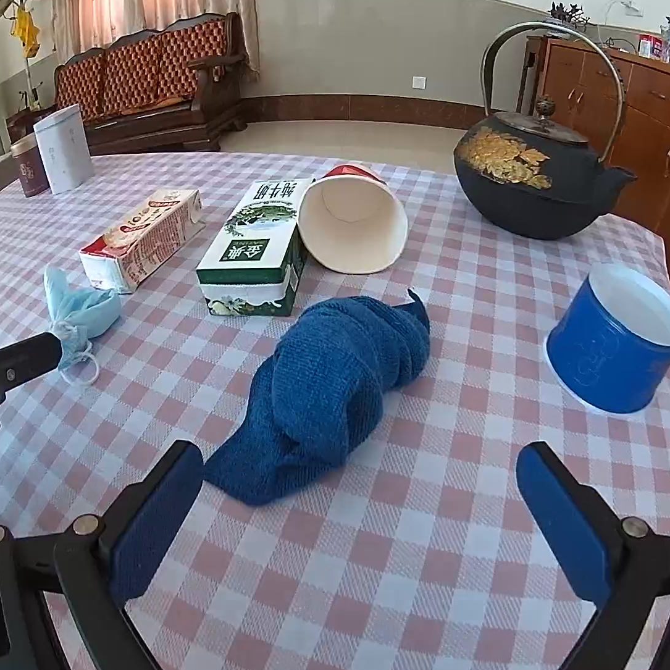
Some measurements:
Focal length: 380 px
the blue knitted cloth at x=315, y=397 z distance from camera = 13.1 cm
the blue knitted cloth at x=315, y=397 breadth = 4.8 cm
